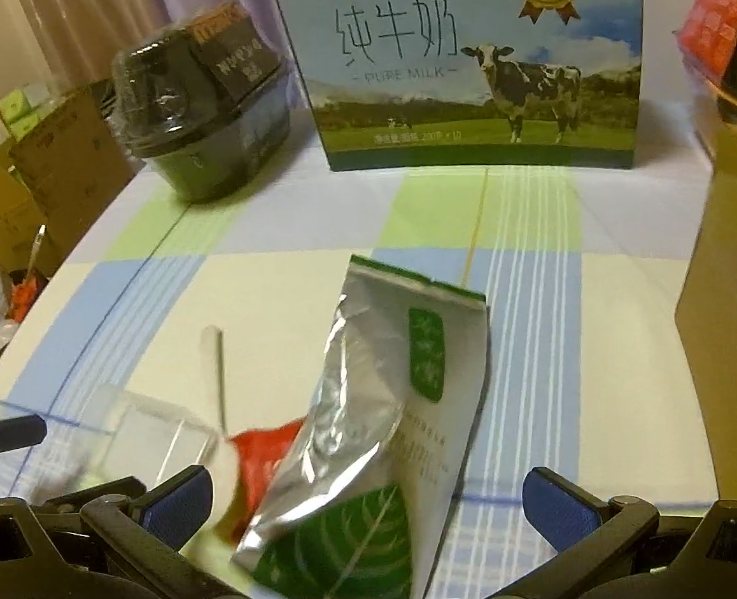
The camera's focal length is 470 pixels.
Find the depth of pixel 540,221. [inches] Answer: 13.0 in
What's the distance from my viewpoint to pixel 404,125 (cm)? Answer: 38.3 cm
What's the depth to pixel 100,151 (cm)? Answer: 112.0 cm
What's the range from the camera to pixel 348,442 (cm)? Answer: 19.2 cm
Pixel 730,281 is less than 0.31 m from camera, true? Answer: yes
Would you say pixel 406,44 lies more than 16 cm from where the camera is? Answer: yes
